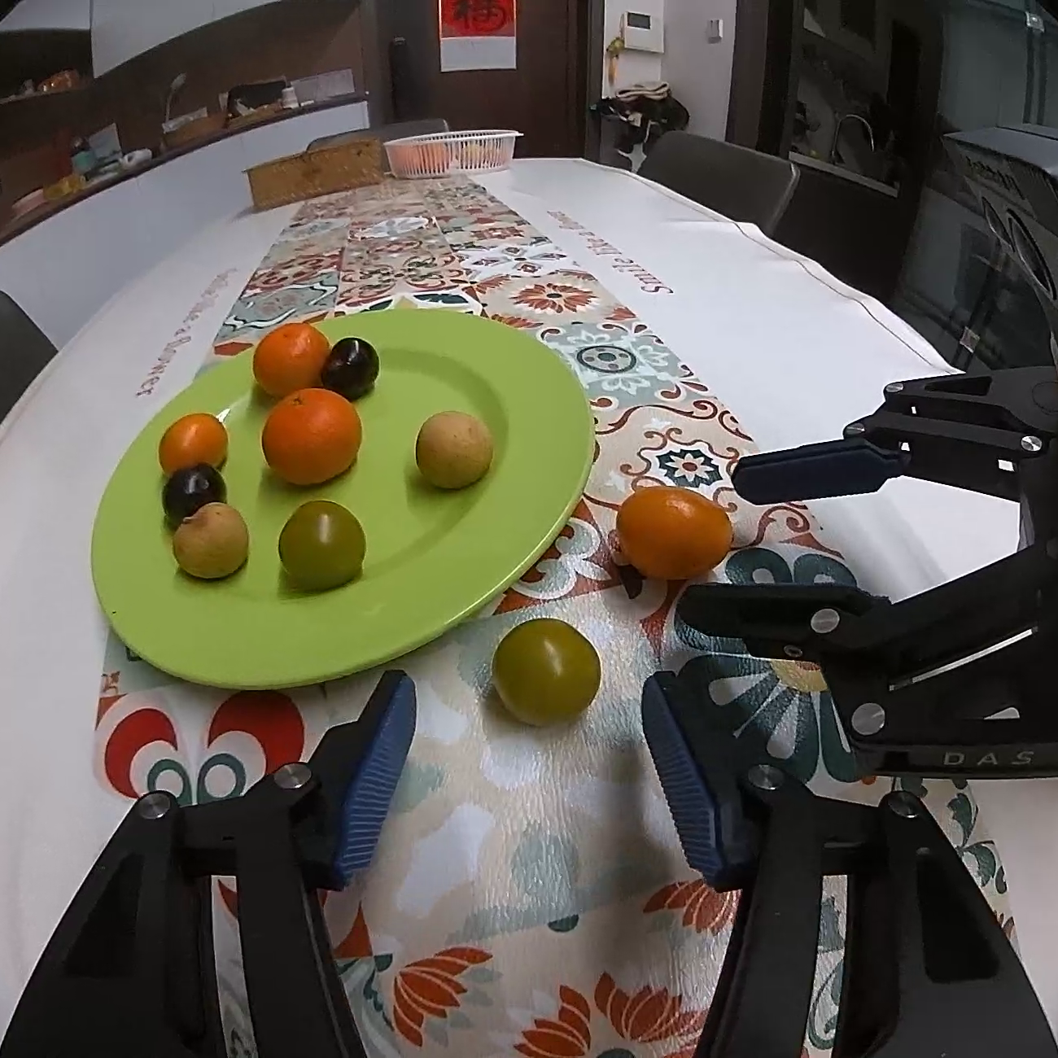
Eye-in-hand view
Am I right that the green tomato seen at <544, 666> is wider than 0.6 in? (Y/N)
Y

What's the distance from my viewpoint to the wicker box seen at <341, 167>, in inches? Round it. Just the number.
26

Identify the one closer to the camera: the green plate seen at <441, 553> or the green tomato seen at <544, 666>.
green tomato

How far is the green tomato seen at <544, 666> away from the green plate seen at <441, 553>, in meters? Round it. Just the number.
0.05

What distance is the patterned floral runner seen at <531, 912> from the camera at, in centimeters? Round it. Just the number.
10

